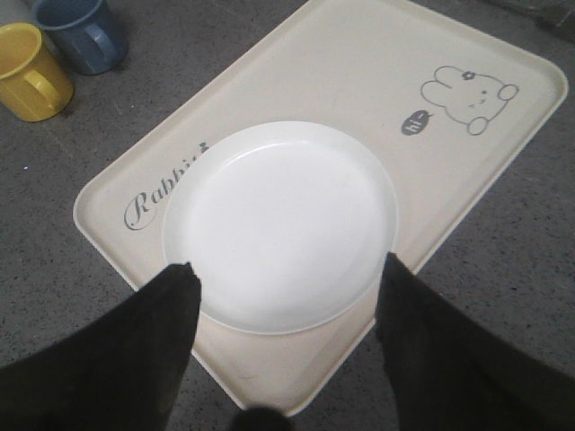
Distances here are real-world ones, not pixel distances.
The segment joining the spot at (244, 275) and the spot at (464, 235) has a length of 16.9 cm.
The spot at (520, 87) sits 39.4 cm from the camera.
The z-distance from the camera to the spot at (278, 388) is 29.8 cm.
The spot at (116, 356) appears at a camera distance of 7.8 cm.
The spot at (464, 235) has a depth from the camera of 33.6 cm.
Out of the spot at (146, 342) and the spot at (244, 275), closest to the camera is the spot at (146, 342).
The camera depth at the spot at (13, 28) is 43.1 cm.
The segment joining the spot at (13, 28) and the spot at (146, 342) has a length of 46.0 cm.
